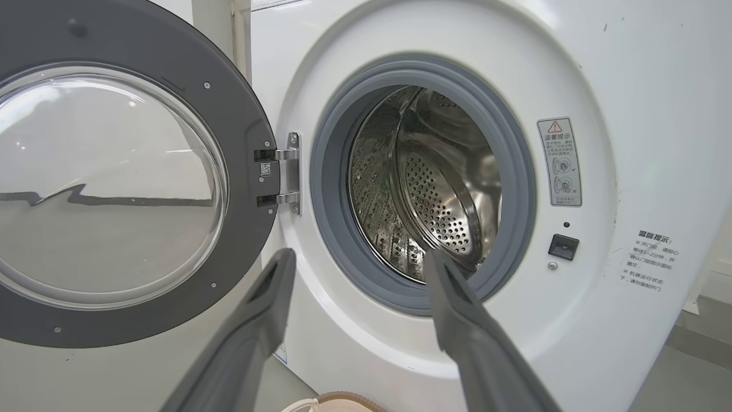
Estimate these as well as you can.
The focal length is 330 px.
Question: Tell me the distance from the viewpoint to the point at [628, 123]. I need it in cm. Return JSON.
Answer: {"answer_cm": 24.9}

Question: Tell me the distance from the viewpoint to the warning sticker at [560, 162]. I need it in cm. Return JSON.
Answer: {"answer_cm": 29.7}

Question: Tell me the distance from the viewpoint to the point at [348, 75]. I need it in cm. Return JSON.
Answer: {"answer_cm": 41.8}

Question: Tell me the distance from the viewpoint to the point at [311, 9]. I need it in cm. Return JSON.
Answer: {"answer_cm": 40.9}

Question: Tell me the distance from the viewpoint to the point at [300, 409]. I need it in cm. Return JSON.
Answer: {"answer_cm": 46.8}

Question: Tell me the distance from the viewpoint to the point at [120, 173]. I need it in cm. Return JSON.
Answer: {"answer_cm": 36.0}

